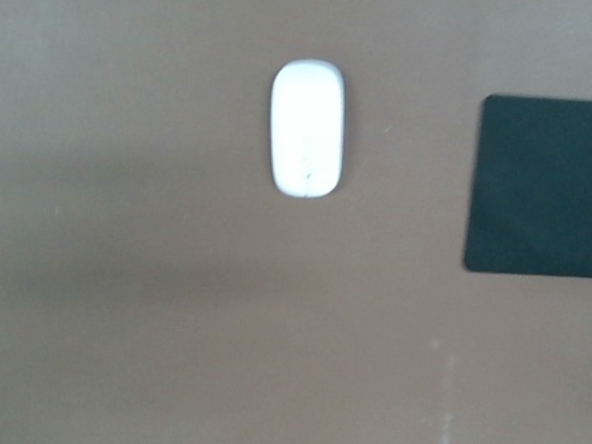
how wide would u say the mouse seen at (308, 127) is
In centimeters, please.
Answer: About 6.3 cm, judging by the image.
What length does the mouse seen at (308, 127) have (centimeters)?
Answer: It's about 11.5 cm long.
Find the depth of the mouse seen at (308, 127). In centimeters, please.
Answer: I'd say 46.8 cm.
